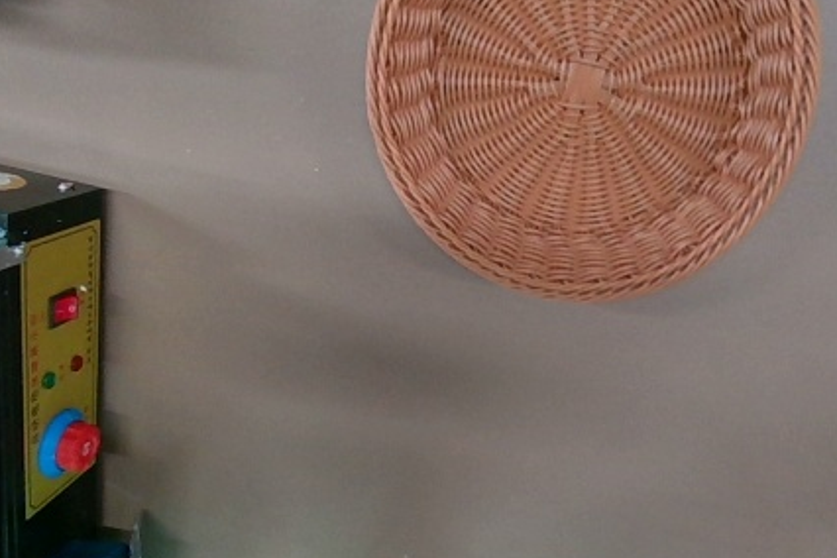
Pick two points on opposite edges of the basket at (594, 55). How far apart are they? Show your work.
Physical span ~ 29.1 cm
Edge pixels: (368, 79), (818, 79)
Apparent span = 818 - 368 = 450 px
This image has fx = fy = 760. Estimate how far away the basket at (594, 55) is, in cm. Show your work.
Distance from the camera = focal length * physical span / apparent span = 760 * 29.1 / 450 = 49.1 cm
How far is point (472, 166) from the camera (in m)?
0.568
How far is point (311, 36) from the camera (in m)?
0.553
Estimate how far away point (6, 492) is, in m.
0.572
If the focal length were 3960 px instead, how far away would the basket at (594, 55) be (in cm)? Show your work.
Distance from the camera = focal length * physical span / apparent span = 3960 * 29.1 / 450 = 256.1 cm
